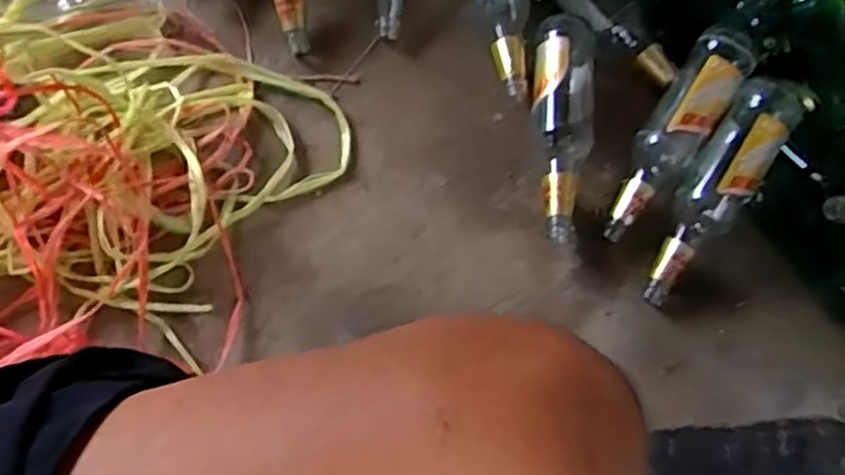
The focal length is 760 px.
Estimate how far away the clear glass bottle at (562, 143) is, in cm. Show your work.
Endpoints: (562, 13), (562, 245)
Real span ≈ 26.1 cm
Span in pixels = 245 − 13 = 232 px
Distance from the camera = focal length × real span / span in pixels = 760 × 26.1 / 232 = 85.5 cm
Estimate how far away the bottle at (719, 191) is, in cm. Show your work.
Endpoints: (789, 81), (643, 297)
Real span ≈ 28.1 cm
Span in pixels = √((789 − 643)² + (297 − 81)²) = 261 px
Distance from the camera = focal length × real span / span in pixels = 760 × 28.1 / 261 = 81.8 cm
